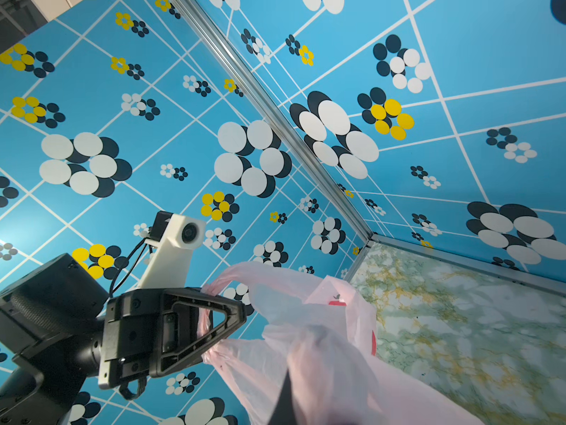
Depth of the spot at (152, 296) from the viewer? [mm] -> About 230 mm
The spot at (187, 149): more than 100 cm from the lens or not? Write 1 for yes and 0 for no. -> 0
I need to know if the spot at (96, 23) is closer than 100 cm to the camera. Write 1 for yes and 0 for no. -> 1
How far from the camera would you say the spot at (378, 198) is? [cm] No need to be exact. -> About 67 cm
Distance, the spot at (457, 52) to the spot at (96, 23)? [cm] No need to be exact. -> About 68 cm
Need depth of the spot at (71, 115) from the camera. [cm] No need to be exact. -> About 53 cm
